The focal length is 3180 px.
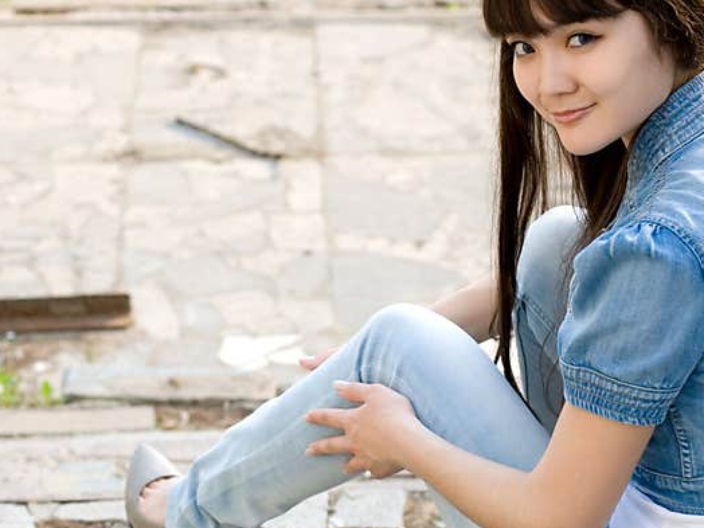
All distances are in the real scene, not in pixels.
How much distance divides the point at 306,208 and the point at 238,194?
0.28 metres

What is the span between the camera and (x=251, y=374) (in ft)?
26.9

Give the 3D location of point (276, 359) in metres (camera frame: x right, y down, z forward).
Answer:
(-0.21, 0.26, 8.60)

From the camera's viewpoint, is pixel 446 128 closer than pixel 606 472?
No

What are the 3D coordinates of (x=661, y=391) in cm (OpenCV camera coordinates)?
(36, 15, 372)

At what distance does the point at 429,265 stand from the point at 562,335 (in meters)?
5.73

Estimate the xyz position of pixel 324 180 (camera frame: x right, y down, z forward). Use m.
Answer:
(-0.09, -0.27, 10.45)

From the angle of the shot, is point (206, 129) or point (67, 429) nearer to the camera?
point (67, 429)

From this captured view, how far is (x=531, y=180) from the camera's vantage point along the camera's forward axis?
4.70m

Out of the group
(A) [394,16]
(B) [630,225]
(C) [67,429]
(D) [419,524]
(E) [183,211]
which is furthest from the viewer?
(A) [394,16]

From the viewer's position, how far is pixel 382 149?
10866mm

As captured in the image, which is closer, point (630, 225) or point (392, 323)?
point (630, 225)

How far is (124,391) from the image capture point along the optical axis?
803 centimetres

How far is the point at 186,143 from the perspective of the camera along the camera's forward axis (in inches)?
429

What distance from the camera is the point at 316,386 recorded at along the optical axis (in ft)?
15.6

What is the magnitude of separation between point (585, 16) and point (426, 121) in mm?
7390

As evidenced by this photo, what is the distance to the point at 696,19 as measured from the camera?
12.8ft

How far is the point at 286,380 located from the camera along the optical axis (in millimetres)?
8177

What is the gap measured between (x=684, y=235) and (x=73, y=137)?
739cm

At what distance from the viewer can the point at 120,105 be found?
37.2 ft

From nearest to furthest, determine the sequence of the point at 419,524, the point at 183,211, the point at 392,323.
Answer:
the point at 392,323, the point at 419,524, the point at 183,211

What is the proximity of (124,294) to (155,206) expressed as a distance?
3.91 ft

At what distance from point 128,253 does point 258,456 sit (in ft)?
15.7
